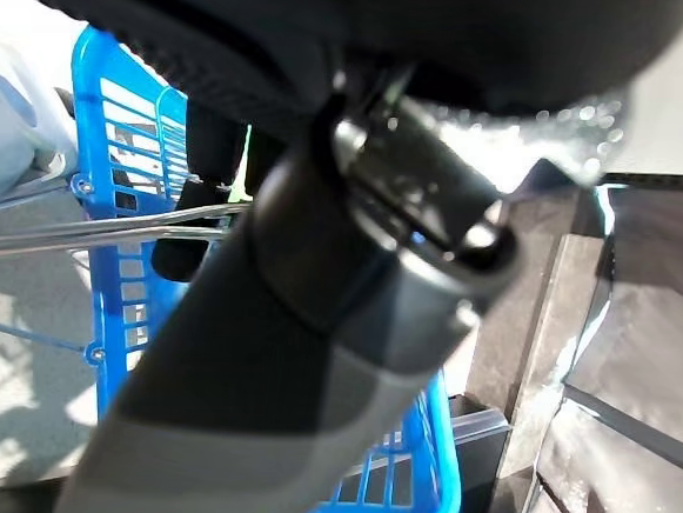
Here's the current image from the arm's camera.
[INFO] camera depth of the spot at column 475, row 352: 90 cm
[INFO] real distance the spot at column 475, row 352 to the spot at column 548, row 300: 23 cm
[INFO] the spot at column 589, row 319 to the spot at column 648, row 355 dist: 13 cm
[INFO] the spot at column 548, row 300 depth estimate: 75 cm
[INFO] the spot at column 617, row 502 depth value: 76 cm
